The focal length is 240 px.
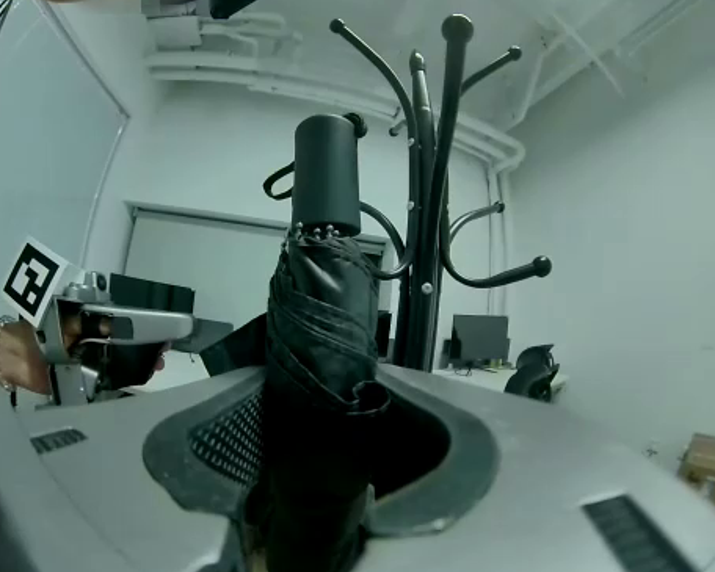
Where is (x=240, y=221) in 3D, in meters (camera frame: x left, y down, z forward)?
(0.925, -0.496, 1.686)

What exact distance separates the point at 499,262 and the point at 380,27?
102.91 inches

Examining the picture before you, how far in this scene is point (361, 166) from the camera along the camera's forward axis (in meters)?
1.921

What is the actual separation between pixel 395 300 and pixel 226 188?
165.8 cm

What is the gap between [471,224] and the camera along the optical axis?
2.380m

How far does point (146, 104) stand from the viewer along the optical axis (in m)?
1.124

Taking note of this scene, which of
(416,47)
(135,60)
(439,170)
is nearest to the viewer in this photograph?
(439,170)

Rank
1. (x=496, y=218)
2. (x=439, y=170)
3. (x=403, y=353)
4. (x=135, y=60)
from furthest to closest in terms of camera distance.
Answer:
1. (x=496, y=218)
2. (x=135, y=60)
3. (x=403, y=353)
4. (x=439, y=170)

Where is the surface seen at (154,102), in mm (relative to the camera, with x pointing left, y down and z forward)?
(1735, -1546, 1203)

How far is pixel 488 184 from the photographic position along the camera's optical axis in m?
2.457

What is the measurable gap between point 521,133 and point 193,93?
11.580 feet

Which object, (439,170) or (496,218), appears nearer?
(439,170)

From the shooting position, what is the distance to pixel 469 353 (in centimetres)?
206.2

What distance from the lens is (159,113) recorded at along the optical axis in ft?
4.241

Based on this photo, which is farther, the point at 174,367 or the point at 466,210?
the point at 466,210

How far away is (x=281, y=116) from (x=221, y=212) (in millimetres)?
1010

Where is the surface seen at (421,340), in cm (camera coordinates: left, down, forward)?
(-7.4, 6.4, 28.0)

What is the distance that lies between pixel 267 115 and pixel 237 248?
1.211 meters

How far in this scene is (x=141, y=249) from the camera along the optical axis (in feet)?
4.709

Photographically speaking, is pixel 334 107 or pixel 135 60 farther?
pixel 334 107

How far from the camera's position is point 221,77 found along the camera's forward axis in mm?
1222

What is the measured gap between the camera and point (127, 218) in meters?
1.363

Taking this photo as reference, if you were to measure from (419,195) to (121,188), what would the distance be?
2196mm
